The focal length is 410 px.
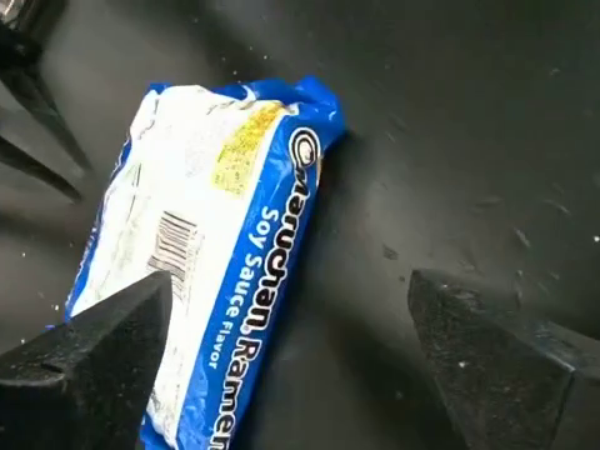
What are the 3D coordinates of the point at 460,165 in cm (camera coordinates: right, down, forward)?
(4.5, -1.7, 12.0)

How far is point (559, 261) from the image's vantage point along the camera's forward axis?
0.334 feet

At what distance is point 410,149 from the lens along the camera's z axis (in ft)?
0.426

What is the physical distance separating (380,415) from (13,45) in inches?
7.87

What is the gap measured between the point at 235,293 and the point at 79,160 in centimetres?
9.7

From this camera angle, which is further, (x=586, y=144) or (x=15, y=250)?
(x=15, y=250)

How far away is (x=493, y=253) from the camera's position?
11.0 centimetres

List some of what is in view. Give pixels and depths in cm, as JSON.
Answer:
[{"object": "packet", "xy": [203, 238], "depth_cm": 13.0}]

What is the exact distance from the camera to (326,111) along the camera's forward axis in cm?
13.4

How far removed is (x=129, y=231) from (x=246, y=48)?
10.0cm

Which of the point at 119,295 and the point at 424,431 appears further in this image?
the point at 424,431

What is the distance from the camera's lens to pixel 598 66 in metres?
0.108

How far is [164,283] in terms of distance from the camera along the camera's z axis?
9.6 cm

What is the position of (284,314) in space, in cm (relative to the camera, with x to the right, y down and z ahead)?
(-0.6, 3.1, 14.1)

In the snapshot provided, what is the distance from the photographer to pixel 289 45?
17.1cm

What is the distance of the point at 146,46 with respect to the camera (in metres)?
0.241

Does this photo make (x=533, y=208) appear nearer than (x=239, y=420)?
Yes
